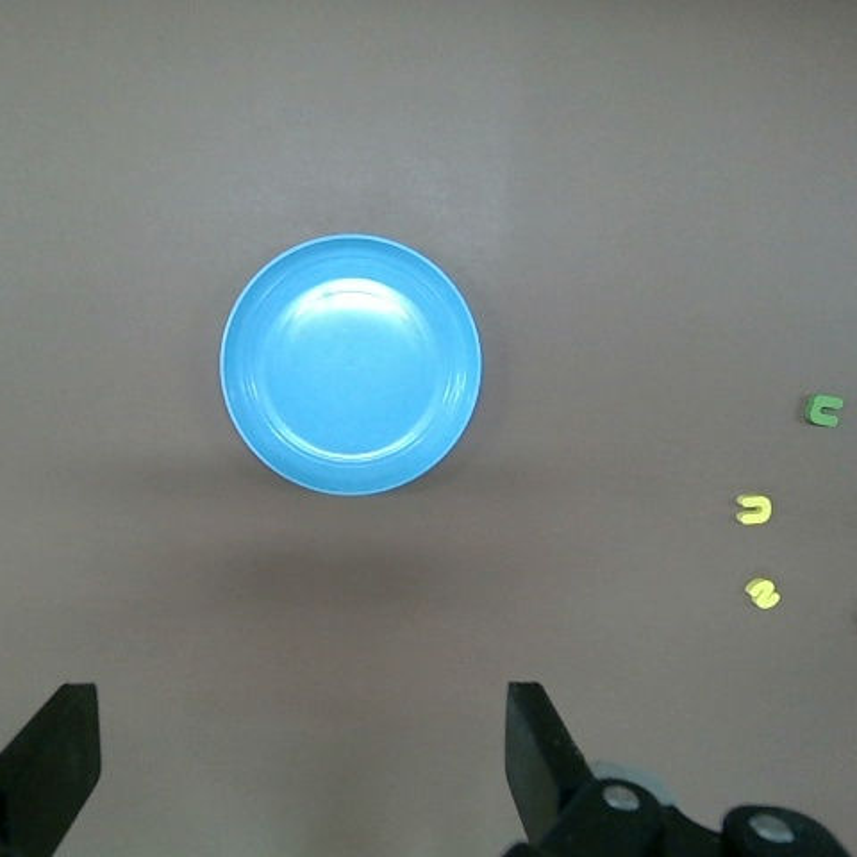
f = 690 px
The remaining forward travel before the fingers are even with the blue plate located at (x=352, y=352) is 38.1 cm.
Relative to the jaws, the side-to-side position of the blue plate is 1.3 cm to the right.
